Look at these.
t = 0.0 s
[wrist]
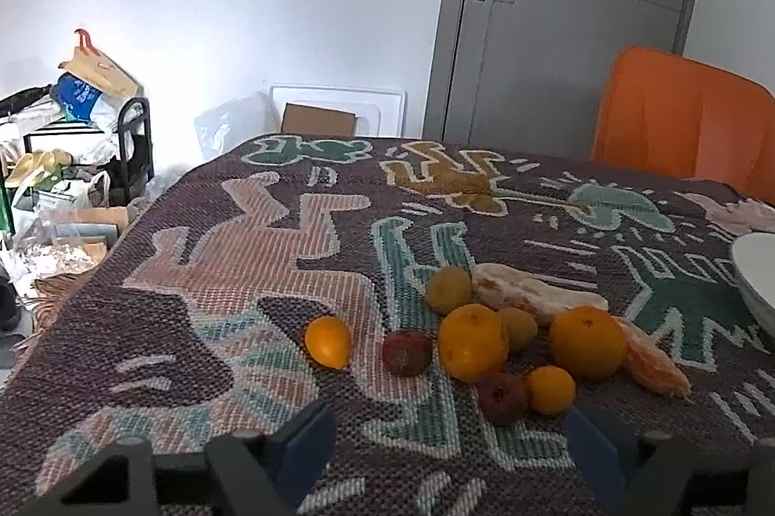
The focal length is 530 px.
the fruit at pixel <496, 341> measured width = 3.7 cm
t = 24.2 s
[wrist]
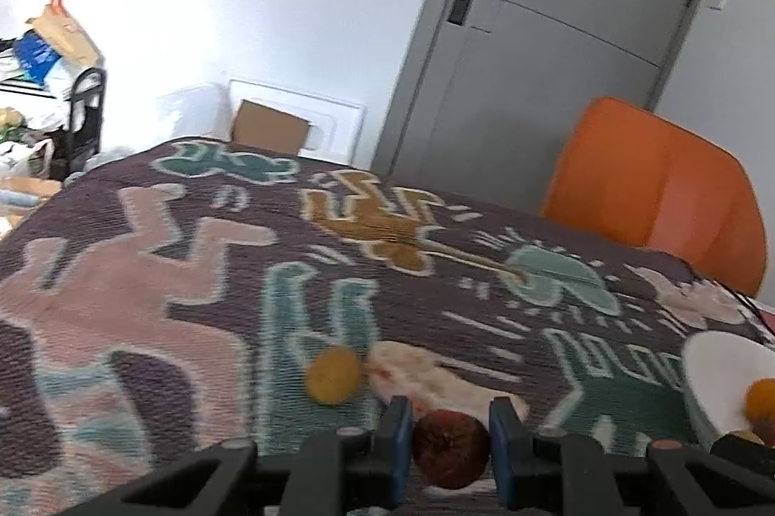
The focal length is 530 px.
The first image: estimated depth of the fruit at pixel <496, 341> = 25.4 cm
